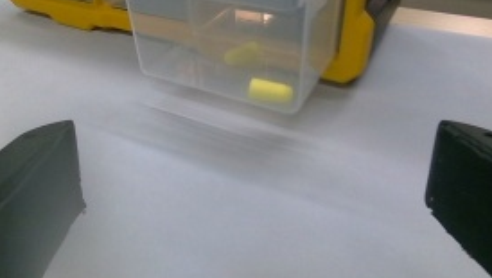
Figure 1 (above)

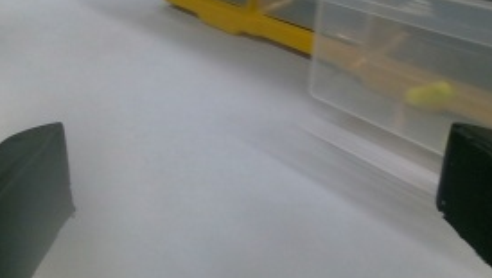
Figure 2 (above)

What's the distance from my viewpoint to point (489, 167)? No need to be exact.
8 centimetres.
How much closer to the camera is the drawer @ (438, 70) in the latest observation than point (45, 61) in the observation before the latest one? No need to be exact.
14 centimetres.
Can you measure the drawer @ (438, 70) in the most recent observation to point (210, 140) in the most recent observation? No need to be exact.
13 centimetres.
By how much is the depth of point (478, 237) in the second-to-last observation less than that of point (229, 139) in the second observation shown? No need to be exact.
16 centimetres.
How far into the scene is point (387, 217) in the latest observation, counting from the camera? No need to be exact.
20 centimetres.
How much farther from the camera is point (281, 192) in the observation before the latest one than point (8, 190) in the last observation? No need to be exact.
14 centimetres.
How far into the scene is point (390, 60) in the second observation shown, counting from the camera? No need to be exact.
20 centimetres.
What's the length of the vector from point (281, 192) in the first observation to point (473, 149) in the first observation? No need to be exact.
13 centimetres.
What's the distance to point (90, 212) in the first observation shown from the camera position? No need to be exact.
20 centimetres.
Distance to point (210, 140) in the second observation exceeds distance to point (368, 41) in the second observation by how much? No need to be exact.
5 centimetres.
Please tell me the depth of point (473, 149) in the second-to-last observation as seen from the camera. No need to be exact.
8 centimetres.
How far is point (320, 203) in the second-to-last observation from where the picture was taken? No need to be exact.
20 centimetres.
